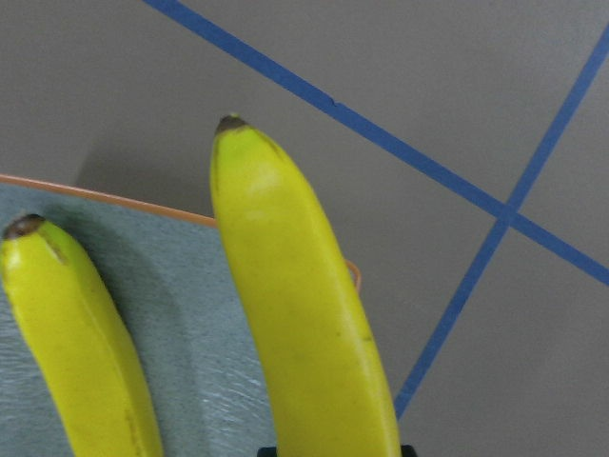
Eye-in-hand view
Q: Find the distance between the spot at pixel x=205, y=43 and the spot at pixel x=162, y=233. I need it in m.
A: 0.124 metres
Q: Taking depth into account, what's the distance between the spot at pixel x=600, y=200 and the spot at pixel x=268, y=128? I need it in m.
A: 0.228 metres
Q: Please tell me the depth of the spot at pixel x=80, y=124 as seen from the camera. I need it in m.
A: 0.271 metres
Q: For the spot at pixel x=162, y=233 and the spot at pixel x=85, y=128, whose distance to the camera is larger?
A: the spot at pixel x=85, y=128
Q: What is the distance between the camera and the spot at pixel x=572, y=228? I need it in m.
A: 0.299 metres
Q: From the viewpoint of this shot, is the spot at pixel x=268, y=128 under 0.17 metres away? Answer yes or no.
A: no
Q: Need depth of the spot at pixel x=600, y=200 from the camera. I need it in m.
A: 0.298 metres
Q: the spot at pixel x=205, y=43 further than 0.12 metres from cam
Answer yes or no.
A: yes
